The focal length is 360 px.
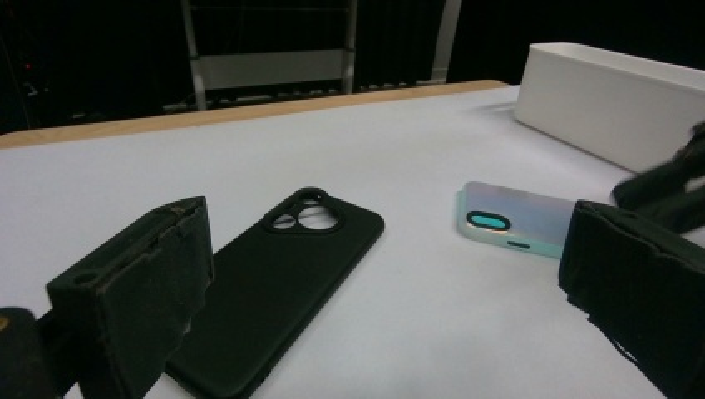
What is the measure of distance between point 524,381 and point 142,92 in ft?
5.806

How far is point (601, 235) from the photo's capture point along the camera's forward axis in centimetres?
7.7

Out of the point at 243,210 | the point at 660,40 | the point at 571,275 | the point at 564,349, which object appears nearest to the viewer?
the point at 571,275

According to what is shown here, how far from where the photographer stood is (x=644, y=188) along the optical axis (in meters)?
0.215

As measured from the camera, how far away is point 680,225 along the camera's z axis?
0.642 feet

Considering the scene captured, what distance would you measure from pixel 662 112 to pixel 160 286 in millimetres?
448

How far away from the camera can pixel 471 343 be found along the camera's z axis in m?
0.195

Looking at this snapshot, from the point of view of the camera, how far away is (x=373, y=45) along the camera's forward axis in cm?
238.2

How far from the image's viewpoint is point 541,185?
348 mm

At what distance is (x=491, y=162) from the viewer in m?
0.383

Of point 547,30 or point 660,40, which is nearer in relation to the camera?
point 660,40

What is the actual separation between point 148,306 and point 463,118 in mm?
474

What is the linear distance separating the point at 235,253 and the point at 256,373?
0.269 ft

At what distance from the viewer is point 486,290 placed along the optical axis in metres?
0.228

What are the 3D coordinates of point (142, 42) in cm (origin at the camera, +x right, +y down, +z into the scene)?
(-82.7, -62.0, 140.8)

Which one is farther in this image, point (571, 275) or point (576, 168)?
point (576, 168)

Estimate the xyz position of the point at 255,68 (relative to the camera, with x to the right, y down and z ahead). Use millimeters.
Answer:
(-463, -623, 1711)
